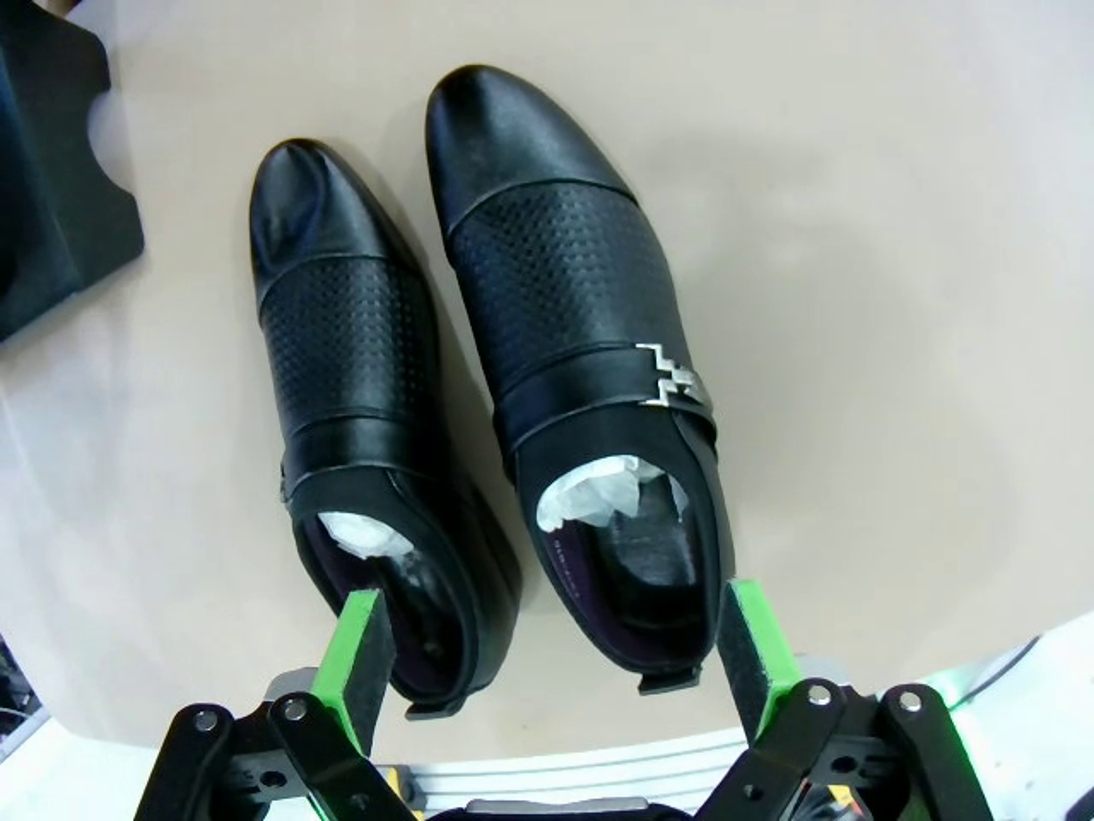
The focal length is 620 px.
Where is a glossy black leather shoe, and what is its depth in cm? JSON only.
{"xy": [385, 512], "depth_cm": 22.9}
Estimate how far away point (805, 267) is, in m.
0.266
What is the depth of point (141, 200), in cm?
30.5
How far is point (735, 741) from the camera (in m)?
0.506
